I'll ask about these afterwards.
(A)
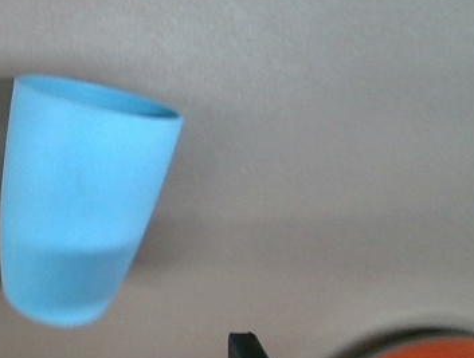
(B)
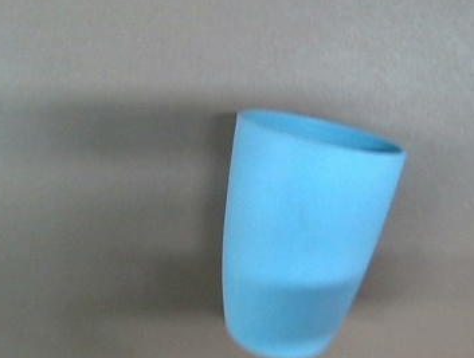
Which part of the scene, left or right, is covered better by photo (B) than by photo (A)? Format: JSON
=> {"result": "left"}
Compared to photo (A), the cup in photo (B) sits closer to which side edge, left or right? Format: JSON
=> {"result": "right"}
